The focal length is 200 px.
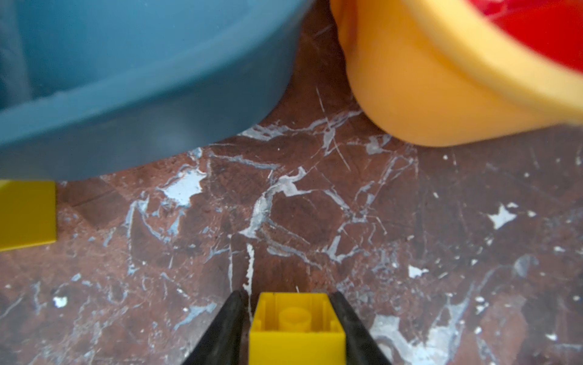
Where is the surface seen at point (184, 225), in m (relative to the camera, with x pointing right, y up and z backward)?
(-0.049, -0.019, -0.102)

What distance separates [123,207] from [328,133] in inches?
4.28

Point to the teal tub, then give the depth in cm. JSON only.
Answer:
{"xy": [142, 104], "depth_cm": 3.9}

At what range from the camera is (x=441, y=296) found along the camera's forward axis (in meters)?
0.10

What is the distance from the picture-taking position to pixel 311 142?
0.342 ft

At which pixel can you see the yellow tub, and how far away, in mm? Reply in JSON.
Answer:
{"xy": [426, 95], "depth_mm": 59}

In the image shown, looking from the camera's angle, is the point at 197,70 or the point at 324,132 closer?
the point at 197,70

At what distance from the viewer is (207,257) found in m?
0.10

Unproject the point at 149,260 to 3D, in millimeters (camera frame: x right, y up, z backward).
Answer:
(-65, -35, -100)

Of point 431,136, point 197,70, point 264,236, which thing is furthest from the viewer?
point 264,236

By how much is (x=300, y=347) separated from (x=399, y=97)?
8.7 centimetres

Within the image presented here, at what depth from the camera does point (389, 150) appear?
10.4 centimetres

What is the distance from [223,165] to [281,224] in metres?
0.04

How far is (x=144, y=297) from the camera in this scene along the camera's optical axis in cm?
9.9

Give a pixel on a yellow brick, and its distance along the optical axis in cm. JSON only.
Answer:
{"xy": [296, 335], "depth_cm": 7.2}

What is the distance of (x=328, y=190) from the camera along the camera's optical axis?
10.2 centimetres

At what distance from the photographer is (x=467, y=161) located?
0.337ft

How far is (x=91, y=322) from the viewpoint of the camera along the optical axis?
0.10 metres

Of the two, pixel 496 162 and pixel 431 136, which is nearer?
pixel 431 136

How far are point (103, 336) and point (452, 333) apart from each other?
0.17 m
